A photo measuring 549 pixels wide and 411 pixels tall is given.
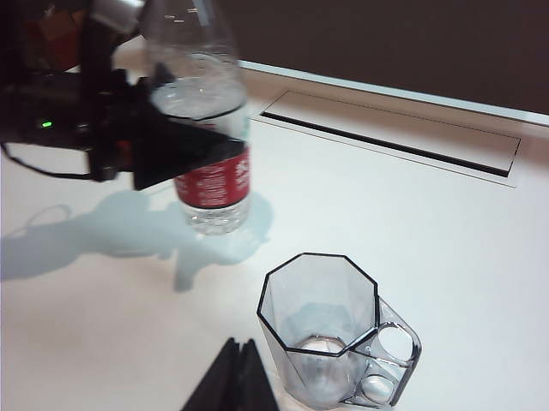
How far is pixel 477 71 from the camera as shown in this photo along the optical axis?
544 millimetres

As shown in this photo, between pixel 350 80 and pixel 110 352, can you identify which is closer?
pixel 110 352

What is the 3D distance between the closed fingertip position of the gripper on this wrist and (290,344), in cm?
25.3

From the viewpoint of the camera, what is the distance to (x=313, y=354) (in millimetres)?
228

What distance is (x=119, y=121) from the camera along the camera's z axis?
26.2cm

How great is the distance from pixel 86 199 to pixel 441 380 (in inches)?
18.19

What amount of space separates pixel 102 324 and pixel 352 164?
0.349 m

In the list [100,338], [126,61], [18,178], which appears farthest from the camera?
[126,61]

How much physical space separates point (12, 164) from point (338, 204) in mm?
499

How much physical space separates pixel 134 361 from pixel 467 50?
550 millimetres

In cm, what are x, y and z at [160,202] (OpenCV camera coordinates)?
(-15.2, -0.2, 50.2)

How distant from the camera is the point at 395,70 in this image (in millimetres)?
610

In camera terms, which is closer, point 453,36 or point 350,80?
point 453,36

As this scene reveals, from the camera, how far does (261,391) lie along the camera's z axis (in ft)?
0.260

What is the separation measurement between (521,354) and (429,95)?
42.4cm

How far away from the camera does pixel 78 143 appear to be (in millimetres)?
269

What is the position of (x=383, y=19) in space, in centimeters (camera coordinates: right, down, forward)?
(14.9, -26.7, 56.4)

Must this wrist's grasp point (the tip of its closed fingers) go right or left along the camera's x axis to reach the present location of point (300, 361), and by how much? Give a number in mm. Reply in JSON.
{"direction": "right", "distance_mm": 22}

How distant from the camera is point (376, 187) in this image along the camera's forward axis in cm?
48.8

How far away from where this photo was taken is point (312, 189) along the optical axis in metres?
0.494

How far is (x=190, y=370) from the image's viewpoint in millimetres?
332

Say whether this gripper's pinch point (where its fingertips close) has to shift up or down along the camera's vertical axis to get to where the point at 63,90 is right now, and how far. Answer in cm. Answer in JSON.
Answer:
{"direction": "up", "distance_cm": 11.3}

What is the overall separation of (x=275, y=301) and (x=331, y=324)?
7.2cm

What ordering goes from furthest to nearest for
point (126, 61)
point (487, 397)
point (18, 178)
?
point (126, 61) → point (18, 178) → point (487, 397)

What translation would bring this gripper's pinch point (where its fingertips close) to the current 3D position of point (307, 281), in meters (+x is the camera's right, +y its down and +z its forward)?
(0.030, 0.021, 0.198)

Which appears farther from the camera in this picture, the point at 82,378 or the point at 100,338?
the point at 100,338

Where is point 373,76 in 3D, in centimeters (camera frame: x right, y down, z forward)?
(15.3, -20.8, 63.7)
